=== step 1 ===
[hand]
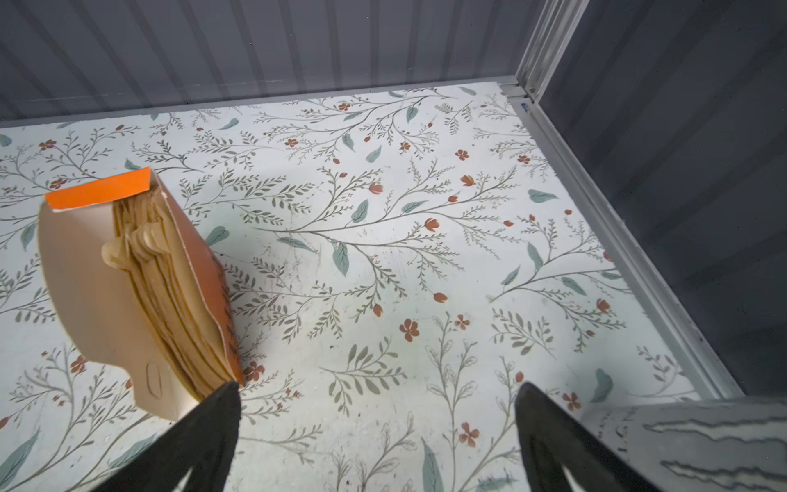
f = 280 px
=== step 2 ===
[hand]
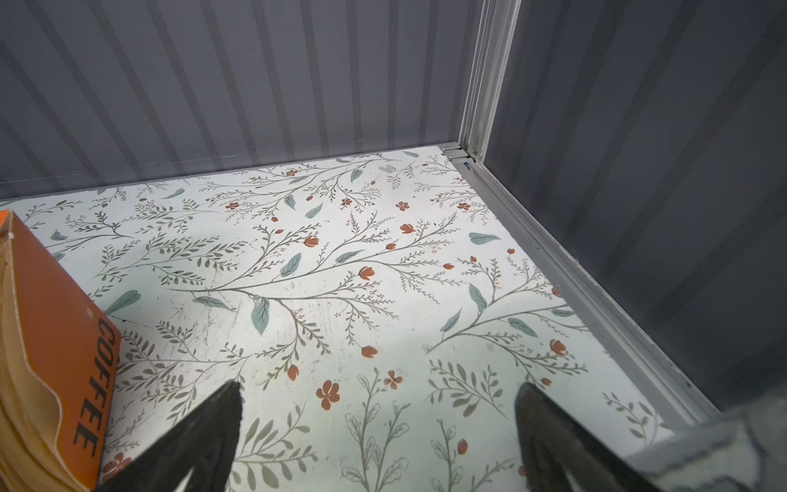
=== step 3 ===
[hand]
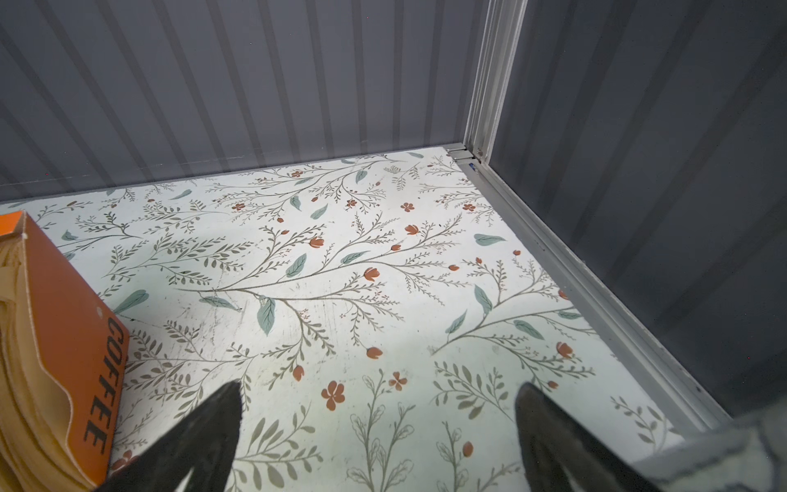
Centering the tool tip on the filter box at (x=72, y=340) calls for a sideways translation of 172 millimetres left.
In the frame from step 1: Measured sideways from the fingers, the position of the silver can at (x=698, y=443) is 142 millimetres right.
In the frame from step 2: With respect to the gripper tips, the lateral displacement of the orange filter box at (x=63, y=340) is 177 millimetres left.
